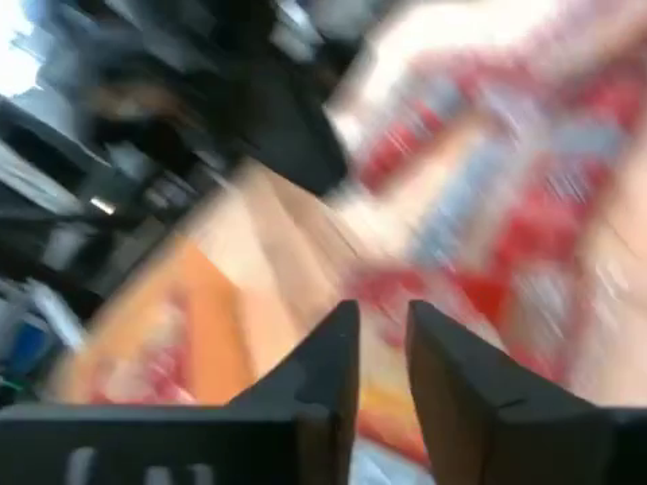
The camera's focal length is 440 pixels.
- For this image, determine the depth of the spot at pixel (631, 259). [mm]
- Estimated at 181 mm.
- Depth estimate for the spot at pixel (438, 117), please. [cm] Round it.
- It's about 35 cm away.
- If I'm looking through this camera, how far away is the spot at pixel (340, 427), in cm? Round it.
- Estimated at 6 cm.
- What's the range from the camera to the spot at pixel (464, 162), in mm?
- It's about 292 mm away.
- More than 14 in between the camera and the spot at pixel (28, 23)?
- no
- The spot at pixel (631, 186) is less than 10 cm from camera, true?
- no
